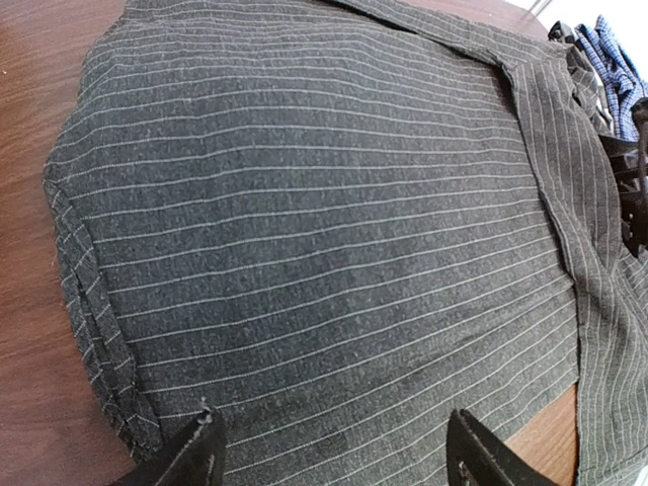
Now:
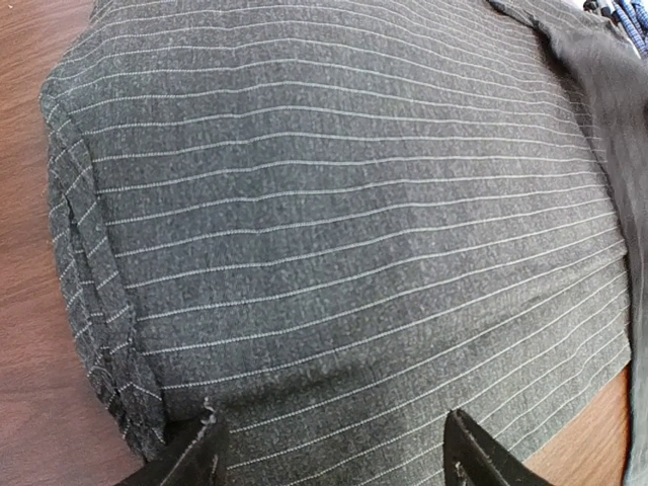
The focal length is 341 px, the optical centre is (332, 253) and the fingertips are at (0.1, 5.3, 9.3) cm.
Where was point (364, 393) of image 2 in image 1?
[312, 421]
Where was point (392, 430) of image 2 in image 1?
[336, 449]
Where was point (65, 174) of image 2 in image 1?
[72, 254]
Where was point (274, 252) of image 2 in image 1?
[239, 314]
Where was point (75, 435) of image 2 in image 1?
[91, 454]
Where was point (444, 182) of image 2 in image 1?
[384, 243]
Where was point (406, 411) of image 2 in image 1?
[347, 434]
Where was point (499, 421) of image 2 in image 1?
[432, 442]
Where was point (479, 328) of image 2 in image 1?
[412, 366]
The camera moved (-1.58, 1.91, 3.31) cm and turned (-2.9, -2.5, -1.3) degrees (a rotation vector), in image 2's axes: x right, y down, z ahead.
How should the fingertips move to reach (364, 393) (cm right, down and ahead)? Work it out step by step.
Same point in image 1: (312, 421)
Lens distortion: too large to triangulate
Depth by eye ~ 11.1 cm
Right of the camera ~ 1.1 cm
Down from the camera ~ 4.9 cm
Offset = (right, down, depth) - fingertips = (1.1, 4.9, 11.1) - (0.1, 5.3, 9.3) = (1.0, -0.4, 1.8) cm
Would the fingertips close on that exact spot? no
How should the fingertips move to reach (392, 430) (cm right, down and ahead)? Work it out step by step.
Same point in image 1: (336, 449)
Lens distortion: too large to triangulate
Depth by eye ~ 10.9 cm
Right of the camera ~ 2.1 cm
Down from the camera ~ 6.3 cm
Offset = (right, down, depth) - fingertips = (2.1, 6.3, 10.9) - (0.1, 5.3, 9.3) = (2.0, 1.0, 1.6) cm
Would the fingertips close on that exact spot? maybe
